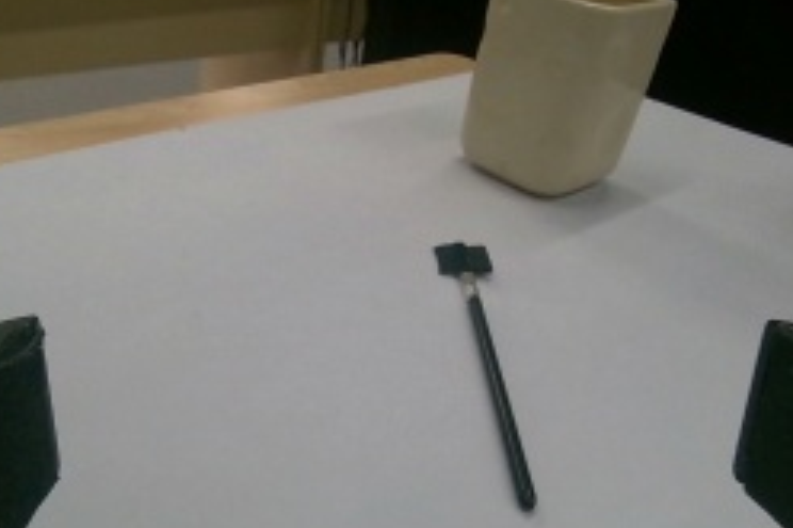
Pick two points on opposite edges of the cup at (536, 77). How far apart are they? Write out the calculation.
Real size ≈ 9.8 cm
Opposite edges: (477, 63), (642, 104)
Size in the image = √((642 - 477)² + (104 - 63)²) = 170 px
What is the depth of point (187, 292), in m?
0.30
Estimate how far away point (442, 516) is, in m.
0.22
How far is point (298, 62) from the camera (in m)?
1.88
